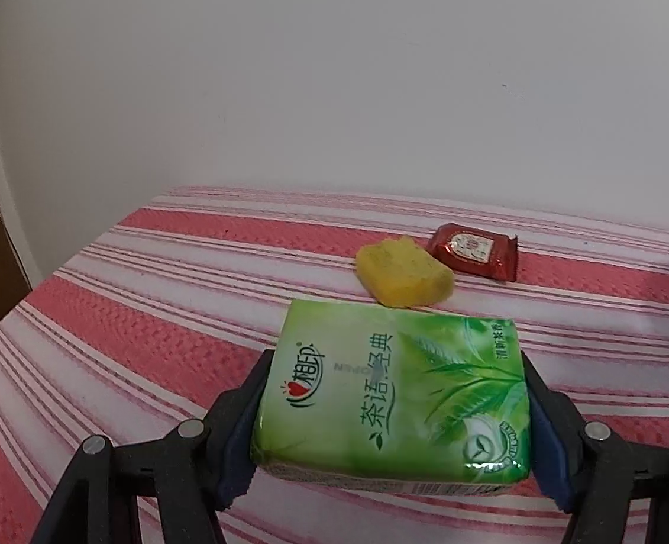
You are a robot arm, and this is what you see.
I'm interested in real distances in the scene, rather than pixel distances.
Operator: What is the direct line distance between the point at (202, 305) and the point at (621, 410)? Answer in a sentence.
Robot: The real-world distance between the point at (202, 305) and the point at (621, 410) is approximately 30.5 centimetres.
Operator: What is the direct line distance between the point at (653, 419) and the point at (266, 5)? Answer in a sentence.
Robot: The real-world distance between the point at (653, 419) and the point at (266, 5) is approximately 53.2 centimetres.
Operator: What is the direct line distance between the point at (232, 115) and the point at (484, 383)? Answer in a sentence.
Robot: The real-world distance between the point at (232, 115) and the point at (484, 383) is approximately 47.6 centimetres.
